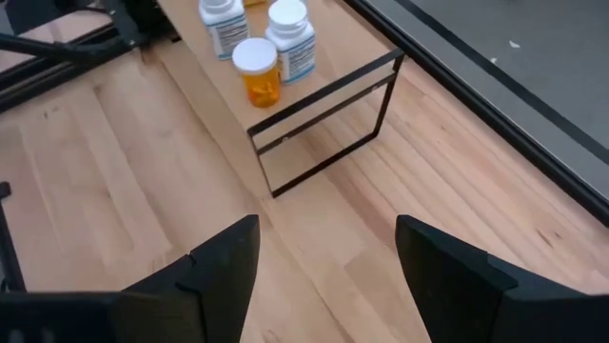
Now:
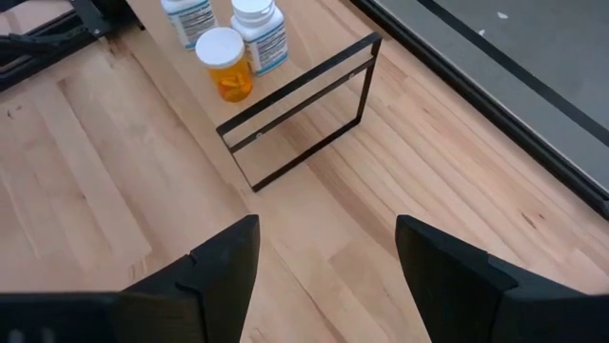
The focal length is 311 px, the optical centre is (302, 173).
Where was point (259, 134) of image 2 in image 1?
[285, 139]
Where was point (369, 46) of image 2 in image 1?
[392, 61]
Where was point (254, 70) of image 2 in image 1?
[283, 79]
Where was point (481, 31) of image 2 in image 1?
[494, 59]
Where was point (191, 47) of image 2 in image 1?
[225, 56]
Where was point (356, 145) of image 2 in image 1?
[373, 157]
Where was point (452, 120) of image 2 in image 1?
[468, 137]
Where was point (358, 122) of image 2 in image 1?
[375, 136]
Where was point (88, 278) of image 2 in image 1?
[109, 273]
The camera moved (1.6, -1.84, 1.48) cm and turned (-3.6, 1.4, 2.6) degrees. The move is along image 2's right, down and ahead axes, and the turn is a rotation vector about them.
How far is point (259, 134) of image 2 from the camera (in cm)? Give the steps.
In image 1: (285, 139)
Lens distortion: small
With the camera's turn undone = (285, 139) rotated by (3.6, -1.4, -2.6) degrees = (275, 120)
Shift in x = 275 − 259 = 16 px
Pixels from centre = 275 − 302 = -27 px
Depth = (focal length × move right − pixels from centre × move ahead) / shift = (311 × 1.6 − (-27) × 1.48) / 16 = (497.6 − (-39.96)) / 16 = 537.56 / 16 = 33.6 cm
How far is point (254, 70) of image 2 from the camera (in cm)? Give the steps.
In image 1: (283, 79)
Lens distortion: small
With the camera's turn undone = (283, 79) rotated by (3.6, -1.4, -2.6) degrees = (270, 58)
Shift in x = 270 − 254 = 16 px
Pixels from centre = 270 − 302 = -32 px
Depth = (focal length × move right − pixels from centre × move ahead) / shift = (311 × 1.6 − (-32) × 1.48) / 16 = (497.6 − (-47.36)) / 16 = 544.96 / 16 = 34.1 cm
